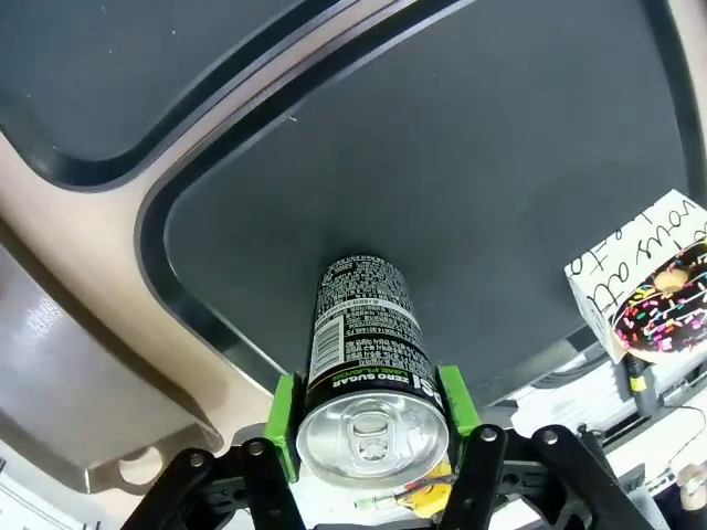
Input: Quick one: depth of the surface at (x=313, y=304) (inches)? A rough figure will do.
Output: 9 inches
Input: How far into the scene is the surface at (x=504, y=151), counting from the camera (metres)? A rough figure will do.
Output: 0.19 metres
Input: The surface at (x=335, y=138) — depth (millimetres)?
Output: 187 millimetres
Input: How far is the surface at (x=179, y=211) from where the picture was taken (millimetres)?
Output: 200 millimetres
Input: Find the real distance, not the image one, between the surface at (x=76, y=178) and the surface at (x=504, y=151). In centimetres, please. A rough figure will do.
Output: 23 centimetres
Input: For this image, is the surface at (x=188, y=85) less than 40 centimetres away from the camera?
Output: Yes
